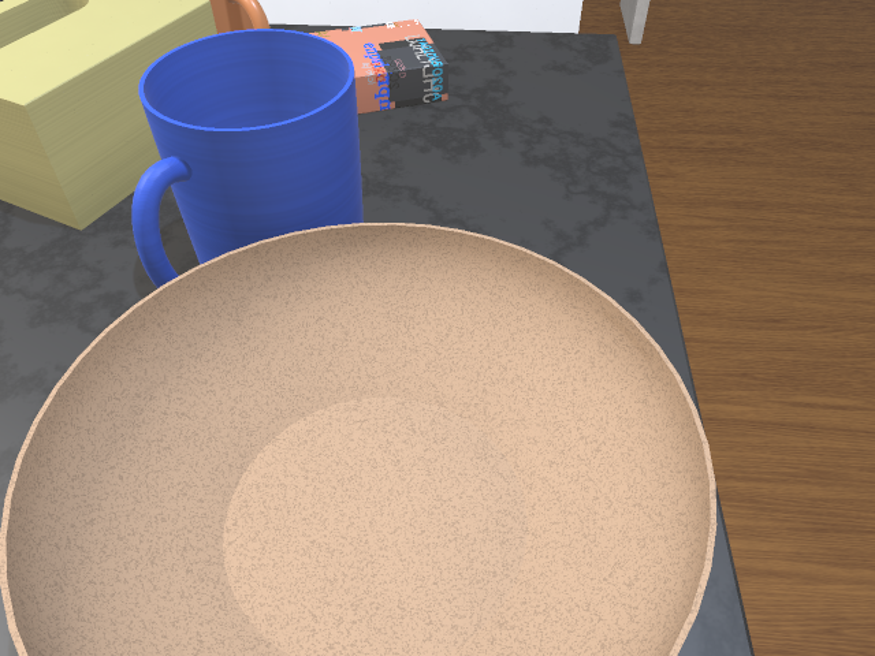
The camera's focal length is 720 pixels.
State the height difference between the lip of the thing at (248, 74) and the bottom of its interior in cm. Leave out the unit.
10.2
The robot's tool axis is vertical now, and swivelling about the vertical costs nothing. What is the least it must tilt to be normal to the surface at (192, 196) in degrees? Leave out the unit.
88
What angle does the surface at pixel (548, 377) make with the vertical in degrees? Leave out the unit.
51
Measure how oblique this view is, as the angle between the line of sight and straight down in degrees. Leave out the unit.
44
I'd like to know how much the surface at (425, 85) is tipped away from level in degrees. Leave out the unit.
90
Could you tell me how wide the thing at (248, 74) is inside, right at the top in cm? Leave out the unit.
8.3
